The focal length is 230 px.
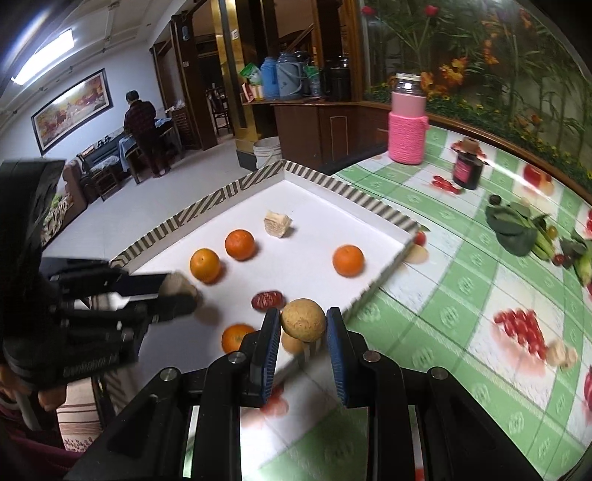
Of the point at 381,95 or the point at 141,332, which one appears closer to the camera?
the point at 141,332

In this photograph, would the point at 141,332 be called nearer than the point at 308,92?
Yes

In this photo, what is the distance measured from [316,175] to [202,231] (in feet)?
0.554

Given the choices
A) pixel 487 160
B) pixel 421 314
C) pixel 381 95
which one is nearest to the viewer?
pixel 421 314

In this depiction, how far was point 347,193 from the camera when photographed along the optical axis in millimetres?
274

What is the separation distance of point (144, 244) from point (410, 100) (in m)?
0.479

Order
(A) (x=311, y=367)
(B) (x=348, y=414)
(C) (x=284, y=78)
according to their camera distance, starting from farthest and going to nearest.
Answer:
(C) (x=284, y=78) > (A) (x=311, y=367) > (B) (x=348, y=414)

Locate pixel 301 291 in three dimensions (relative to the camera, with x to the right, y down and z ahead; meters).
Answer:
(0.005, 0.047, 0.209)

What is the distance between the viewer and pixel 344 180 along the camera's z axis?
14.48 inches

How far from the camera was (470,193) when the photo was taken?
319mm

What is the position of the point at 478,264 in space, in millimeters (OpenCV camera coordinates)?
(214, 24, 206)

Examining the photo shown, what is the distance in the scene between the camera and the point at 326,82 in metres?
1.205

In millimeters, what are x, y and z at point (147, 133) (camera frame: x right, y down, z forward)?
(-2032, -1499, 2413)

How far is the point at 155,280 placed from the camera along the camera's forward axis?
155mm

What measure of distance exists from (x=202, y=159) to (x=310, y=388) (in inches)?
131.54

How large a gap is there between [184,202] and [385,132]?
1818 millimetres

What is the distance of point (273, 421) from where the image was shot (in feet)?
0.418

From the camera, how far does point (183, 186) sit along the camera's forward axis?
229.7 centimetres

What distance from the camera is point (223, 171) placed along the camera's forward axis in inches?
95.03

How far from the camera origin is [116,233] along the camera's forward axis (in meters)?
1.847

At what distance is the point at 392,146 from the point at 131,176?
13.641 ft

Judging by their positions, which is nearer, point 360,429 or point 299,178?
point 360,429

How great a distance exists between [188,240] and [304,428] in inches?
9.83
